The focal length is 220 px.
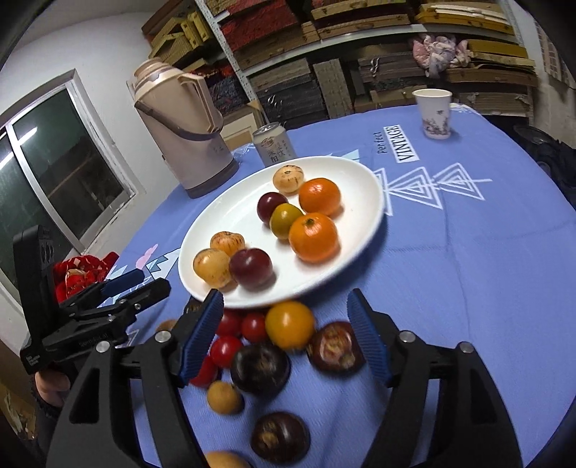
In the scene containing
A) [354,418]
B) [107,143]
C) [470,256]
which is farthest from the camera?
[107,143]

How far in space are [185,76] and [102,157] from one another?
1233 mm

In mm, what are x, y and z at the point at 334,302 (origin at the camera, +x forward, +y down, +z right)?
(176, 55, 42)

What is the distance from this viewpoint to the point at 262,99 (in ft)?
4.040

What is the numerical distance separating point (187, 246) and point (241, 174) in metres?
0.274

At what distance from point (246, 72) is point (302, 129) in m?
0.949

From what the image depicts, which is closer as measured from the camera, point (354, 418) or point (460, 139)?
point (354, 418)

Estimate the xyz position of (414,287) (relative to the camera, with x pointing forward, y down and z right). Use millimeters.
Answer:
(154, 41, 105)

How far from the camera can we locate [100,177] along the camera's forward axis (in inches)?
41.70

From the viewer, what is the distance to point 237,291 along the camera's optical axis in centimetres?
21.6

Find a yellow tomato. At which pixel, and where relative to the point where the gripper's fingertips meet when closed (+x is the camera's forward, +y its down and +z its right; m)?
[290,324], offset (0.014, 0.023, 0.003)

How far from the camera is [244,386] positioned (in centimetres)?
12.6

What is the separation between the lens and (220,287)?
8.48 inches

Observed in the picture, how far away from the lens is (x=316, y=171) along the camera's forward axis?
31.5 centimetres

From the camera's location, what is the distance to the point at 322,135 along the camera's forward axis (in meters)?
0.471

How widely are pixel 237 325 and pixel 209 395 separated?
6.6 centimetres

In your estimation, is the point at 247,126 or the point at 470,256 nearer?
the point at 470,256

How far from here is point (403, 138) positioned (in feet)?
1.093
